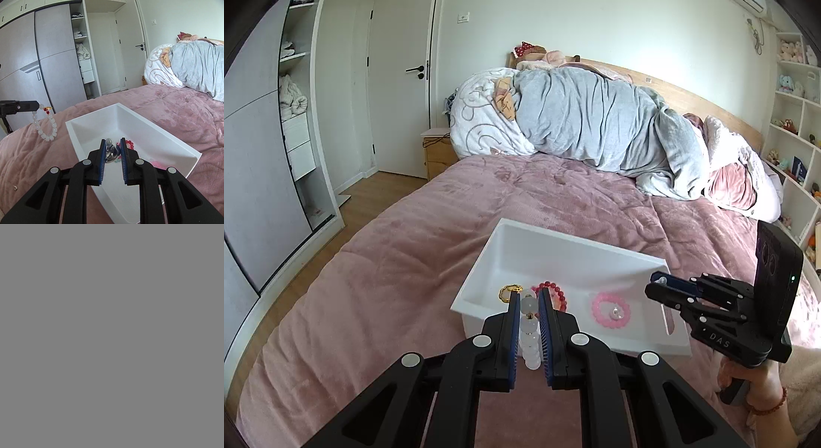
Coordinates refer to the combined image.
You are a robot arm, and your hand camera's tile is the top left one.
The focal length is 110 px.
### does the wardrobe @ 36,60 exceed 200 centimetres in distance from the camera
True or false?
false

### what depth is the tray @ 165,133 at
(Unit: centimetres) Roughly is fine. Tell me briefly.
The z-distance from the camera to the tray @ 165,133 is 20 centimetres.

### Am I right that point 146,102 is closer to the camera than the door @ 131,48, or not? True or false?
true

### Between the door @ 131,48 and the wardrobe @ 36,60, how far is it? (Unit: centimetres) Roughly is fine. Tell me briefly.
The estimated distance from the door @ 131,48 to the wardrobe @ 36,60 is 174 centimetres.

